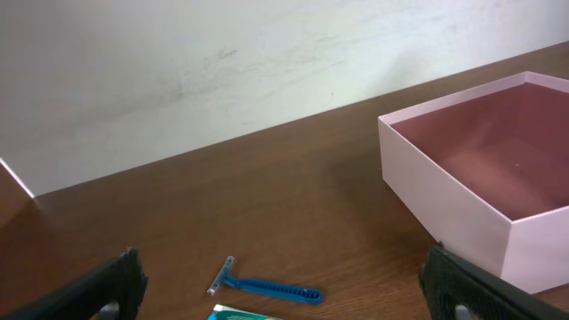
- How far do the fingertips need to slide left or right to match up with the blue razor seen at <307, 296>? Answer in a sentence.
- The left/right displacement of the blue razor seen at <307, 296> relative to the tool tip is 2.1 cm right.
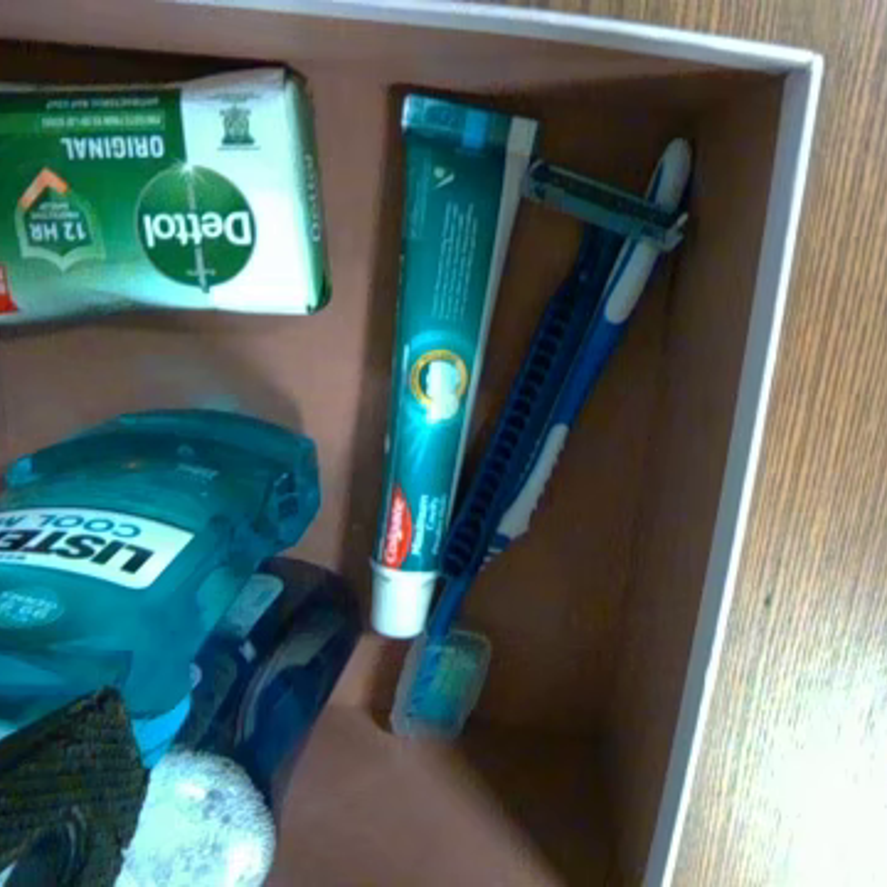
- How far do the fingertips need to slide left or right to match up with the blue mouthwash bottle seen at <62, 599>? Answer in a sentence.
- The left/right displacement of the blue mouthwash bottle seen at <62, 599> relative to the tool tip is 7.6 cm left.
